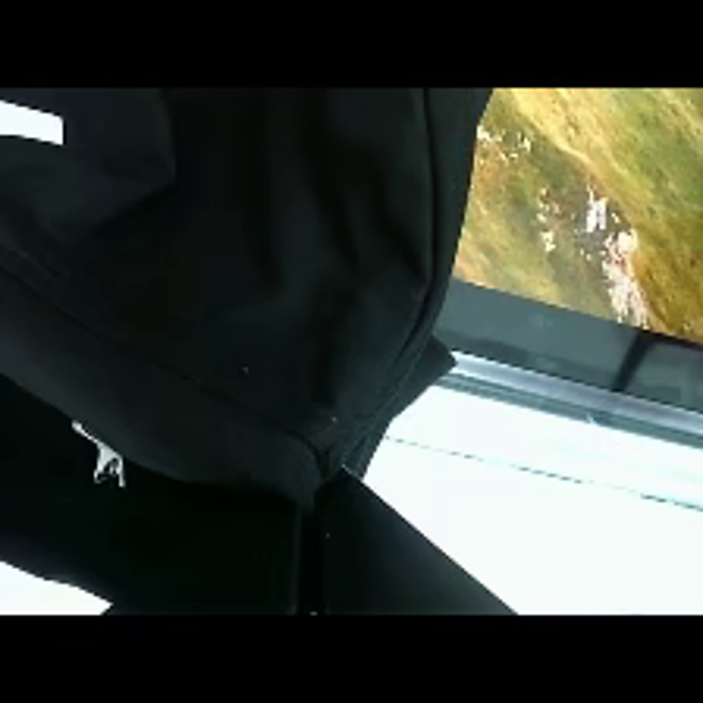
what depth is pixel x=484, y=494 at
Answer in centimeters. 44.6 centimeters
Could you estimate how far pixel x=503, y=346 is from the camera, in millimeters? 404 millimeters
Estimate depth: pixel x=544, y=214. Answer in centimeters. 36.7 centimeters
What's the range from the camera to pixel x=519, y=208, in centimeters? 36.5 centimeters
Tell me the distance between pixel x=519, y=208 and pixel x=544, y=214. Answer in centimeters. 1.4 centimeters
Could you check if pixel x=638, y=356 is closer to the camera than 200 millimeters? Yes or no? no
